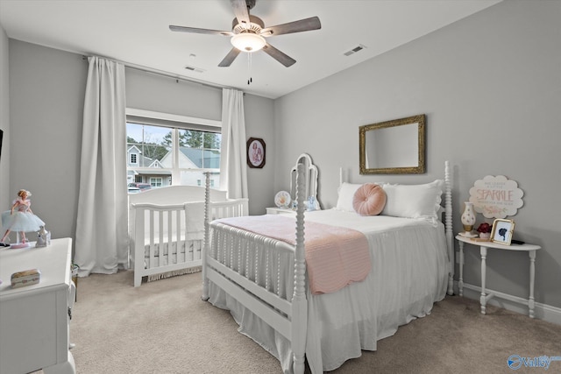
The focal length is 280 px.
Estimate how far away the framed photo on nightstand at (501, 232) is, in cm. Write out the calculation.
Edges: (504, 218), (499, 243)
Real span ~ 19.7 cm
Span in pixels = sqrt((504 - 499)**2 + (243 - 218)**2) = 25 px
Distance from the camera = focal length * real span / span in pixels = 280 * 19.7 / 25 = 220.6 cm
